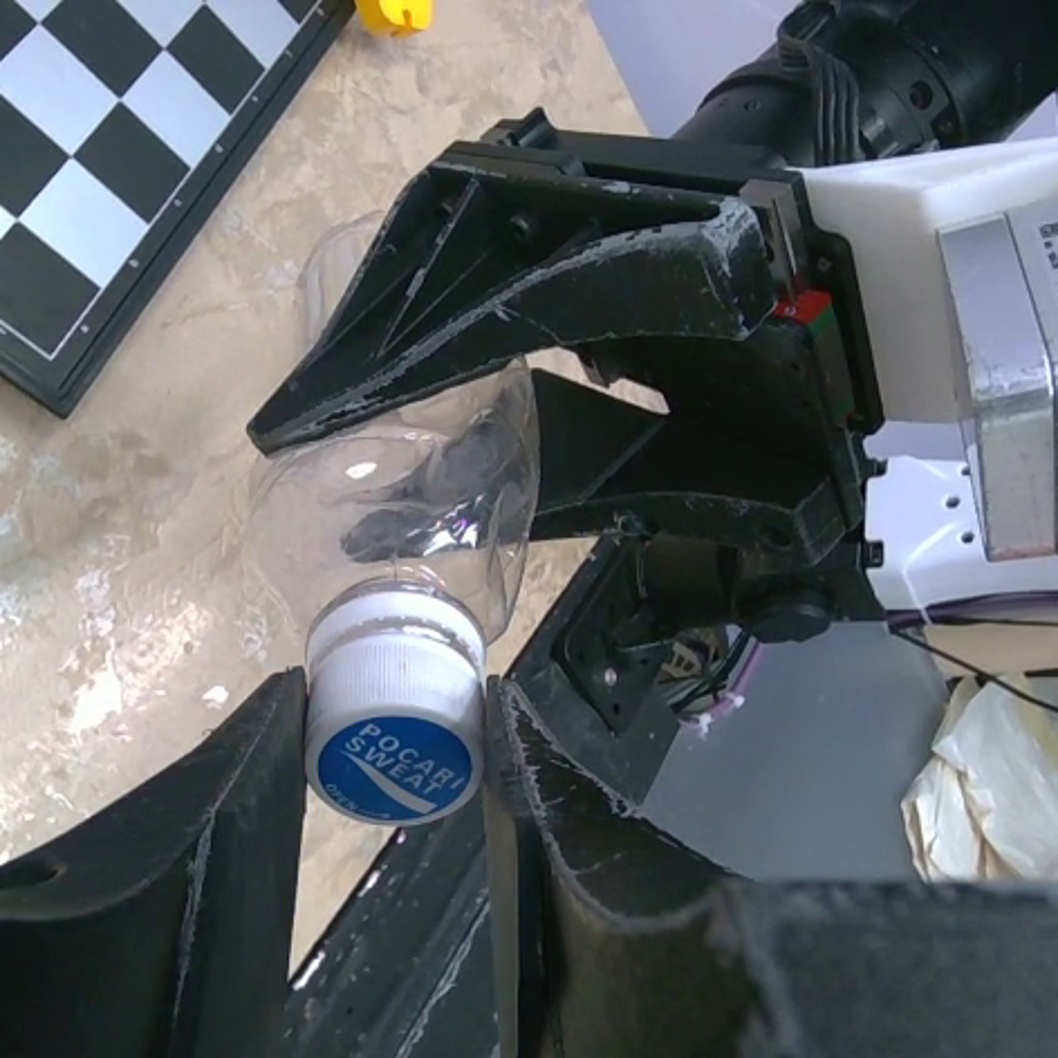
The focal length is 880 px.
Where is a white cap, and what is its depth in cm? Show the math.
Location: (397, 695)
Opposite edges: (392, 824), (397, 591)
Size in the image = √((397 − 392)² + (824 − 591)²) = 233 px
Real size ≈ 3.8 cm
Depth = focal length × real size / size in the image = 880 × 3.8 / 233 = 14.4 cm
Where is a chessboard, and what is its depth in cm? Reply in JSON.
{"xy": [63, 135], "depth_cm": 32.0}
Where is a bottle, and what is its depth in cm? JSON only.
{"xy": [388, 527], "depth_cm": 16.2}
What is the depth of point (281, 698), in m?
0.126
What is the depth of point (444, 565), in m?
0.161
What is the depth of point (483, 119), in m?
0.515
